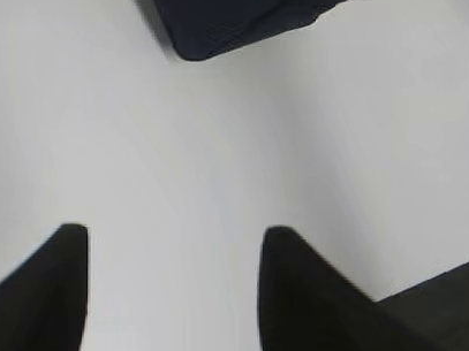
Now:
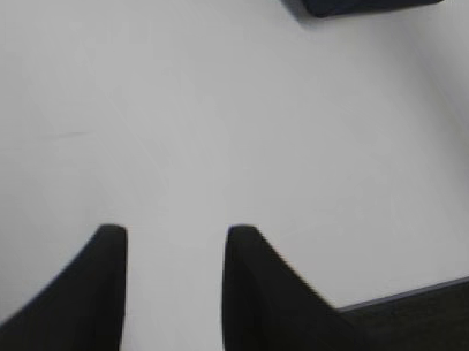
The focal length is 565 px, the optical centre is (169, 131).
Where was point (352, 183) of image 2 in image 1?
[209, 254]
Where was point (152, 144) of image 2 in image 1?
[7, 231]
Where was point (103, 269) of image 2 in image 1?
on the gripper
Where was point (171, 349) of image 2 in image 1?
out of view
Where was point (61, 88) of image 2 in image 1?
out of view
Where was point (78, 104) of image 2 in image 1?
out of view
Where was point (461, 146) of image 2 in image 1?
[304, 204]
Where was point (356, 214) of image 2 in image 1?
[212, 287]
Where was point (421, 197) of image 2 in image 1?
hidden
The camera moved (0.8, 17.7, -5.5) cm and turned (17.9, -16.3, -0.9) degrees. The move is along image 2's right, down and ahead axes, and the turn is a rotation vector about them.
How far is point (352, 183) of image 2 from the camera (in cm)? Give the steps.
Same point in image 1: (209, 254)
Lens distortion: small
Corrected for the turn = (209, 254) rotated by (-17.9, 16.3, 0.9) degrees = (394, 480)
Shift in y = 480 - 183 = 297 px
Pixels from centre = 480 - 131 = 349 px
Depth = (focal length · move down - pixels from centre · move ahead) / shift = (565 · 17.7 - 349 · (-5.5)) / 297 = (10000.5 - (-1919.5)) / 297 = 11920 / 297 = 40.1 cm
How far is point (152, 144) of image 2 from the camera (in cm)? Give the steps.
Same point in image 1: (7, 231)
Lens distortion: small
Corrected for the turn = (7, 231) rotated by (-17.9, 16.3, 0.9) degrees = (162, 421)
Shift in y = 421 - 144 = 277 px
Pixels from centre = 421 - 131 = 290 px
Depth = (focal length · move down - pixels from centre · move ahead) / shift = (565 · 17.7 - 290 · (-5.5)) / 277 = (10000.5 - (-1595)) / 277 = 11595.5 / 277 = 41.9 cm
